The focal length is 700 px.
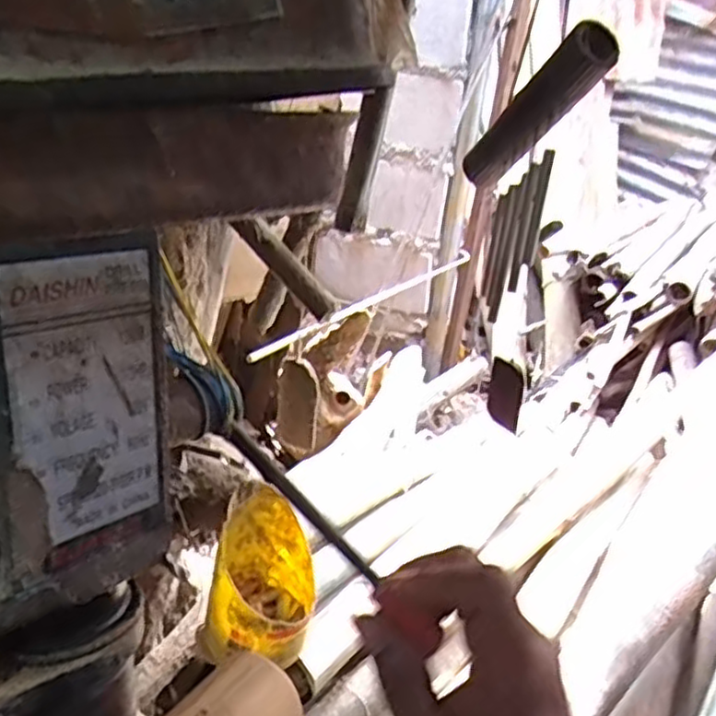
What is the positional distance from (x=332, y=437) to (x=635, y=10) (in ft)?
6.727

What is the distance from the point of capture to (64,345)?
183mm

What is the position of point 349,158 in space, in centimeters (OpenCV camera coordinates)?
(-0.8, -20.0, 70.4)

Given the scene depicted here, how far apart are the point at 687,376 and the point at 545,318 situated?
0.478 m

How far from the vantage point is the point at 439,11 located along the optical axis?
182.3 cm

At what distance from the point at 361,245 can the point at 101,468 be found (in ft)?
6.410

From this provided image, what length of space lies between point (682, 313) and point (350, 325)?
1.110 metres

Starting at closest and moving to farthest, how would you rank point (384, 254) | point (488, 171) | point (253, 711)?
1. point (253, 711)
2. point (488, 171)
3. point (384, 254)

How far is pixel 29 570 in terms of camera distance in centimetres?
19.1

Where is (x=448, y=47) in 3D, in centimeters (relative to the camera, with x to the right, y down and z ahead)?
(24.1, -82.8, 186.3)

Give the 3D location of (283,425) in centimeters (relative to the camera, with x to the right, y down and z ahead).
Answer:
(-8.6, 7.7, 81.0)

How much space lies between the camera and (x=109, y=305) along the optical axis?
0.621ft

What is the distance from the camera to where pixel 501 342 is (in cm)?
228.9

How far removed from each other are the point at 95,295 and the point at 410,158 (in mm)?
1895

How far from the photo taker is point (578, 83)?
512 millimetres

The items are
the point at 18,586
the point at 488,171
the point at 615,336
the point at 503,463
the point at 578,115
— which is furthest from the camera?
the point at 578,115

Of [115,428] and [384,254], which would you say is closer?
[115,428]

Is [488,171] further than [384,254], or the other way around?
[384,254]

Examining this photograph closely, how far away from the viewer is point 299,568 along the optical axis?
2.180ft

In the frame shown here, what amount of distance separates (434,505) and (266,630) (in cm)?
91.6

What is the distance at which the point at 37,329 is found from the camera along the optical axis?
0.578 ft

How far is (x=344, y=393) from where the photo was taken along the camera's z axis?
4.493 feet

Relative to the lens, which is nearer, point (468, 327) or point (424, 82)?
point (424, 82)
